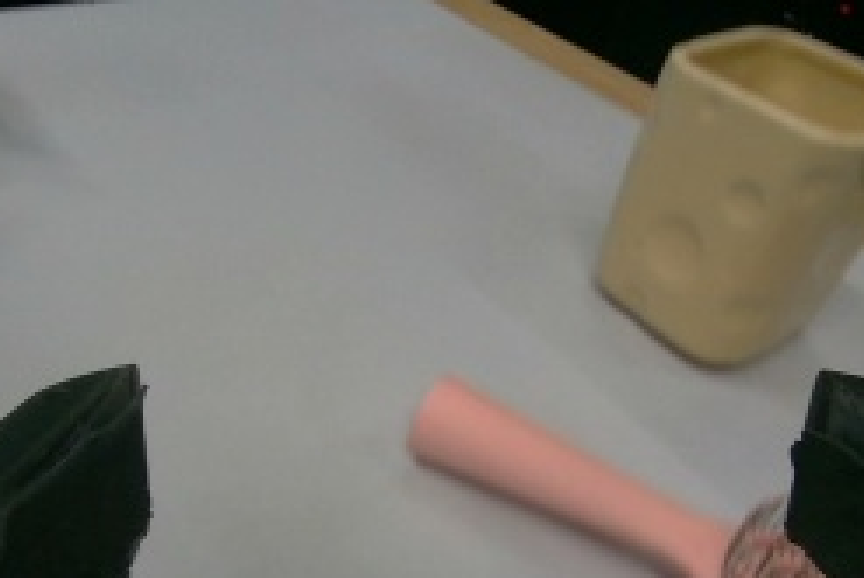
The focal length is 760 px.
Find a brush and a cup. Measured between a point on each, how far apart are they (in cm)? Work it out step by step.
Brush: pixel (631, 506), depth ≈ 24.2 cm
Cup: pixel (760, 190), depth ≈ 26.9 cm
Offset across the image ≈ 12.0 cm
Depth offset = 26.9 - 24.2 = 2.7 cm
Straight-line distance = sqrt(offset across the image^2 + depth offset^2) = sqrt(12.0^2 + 2.7^2) = 12.3 cm
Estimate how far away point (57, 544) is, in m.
0.069
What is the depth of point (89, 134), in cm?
41.3
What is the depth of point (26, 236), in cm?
34.3
